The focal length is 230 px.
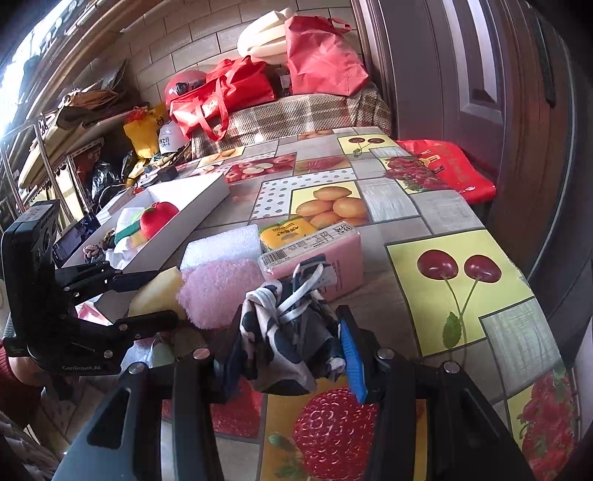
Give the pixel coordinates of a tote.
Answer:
(222,96)

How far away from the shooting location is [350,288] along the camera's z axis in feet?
0.572

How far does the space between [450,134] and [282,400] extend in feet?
2.728

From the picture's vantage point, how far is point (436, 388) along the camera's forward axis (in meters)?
0.057

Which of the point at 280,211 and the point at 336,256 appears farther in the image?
the point at 280,211

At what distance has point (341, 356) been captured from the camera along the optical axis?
3.51 inches

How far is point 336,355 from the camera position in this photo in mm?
89

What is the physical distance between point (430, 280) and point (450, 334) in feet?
0.176

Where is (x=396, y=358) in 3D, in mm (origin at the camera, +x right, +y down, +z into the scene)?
(37, 43, 70)

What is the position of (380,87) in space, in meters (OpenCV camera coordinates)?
(0.305, -0.564, 0.661)

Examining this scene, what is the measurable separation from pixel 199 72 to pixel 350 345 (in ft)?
3.713

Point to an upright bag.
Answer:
(322, 63)

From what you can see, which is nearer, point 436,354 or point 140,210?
point 436,354

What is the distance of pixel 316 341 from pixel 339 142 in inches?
19.69

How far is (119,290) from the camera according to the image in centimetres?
17.1

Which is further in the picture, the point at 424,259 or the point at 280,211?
the point at 280,211

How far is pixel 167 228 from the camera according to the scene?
0.273m

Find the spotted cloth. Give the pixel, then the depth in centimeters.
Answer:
(289, 333), 9.8 centimeters

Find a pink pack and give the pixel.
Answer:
(315, 259)

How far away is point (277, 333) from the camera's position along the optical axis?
0.090 m

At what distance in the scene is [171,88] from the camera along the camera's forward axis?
734 mm
